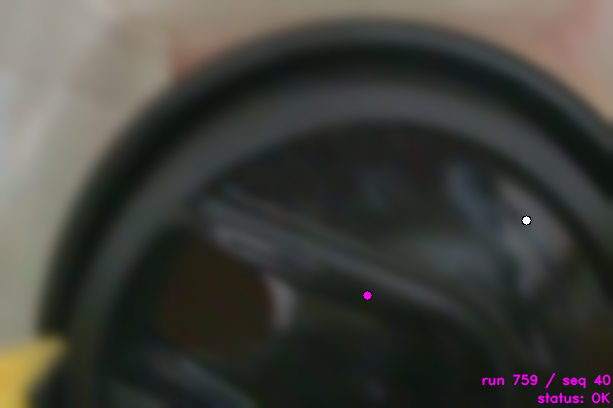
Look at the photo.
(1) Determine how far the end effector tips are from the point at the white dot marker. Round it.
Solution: 3 cm.
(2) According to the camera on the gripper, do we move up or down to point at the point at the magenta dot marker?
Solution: Up.
